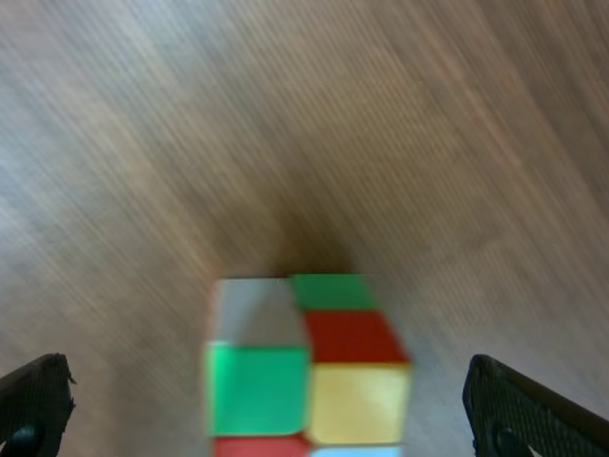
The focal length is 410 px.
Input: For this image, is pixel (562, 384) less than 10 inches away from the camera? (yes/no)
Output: yes
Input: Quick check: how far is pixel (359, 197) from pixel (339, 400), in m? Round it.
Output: The distance is about 0.07 meters.
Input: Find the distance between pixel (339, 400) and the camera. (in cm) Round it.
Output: I'd estimate 10 centimeters.
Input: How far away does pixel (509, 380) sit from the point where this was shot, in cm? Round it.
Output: Pixel (509, 380) sits about 8 centimeters away.
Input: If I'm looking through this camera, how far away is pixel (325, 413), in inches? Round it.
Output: 4 inches, roughly.
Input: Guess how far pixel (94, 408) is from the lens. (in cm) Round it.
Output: Around 15 centimeters.
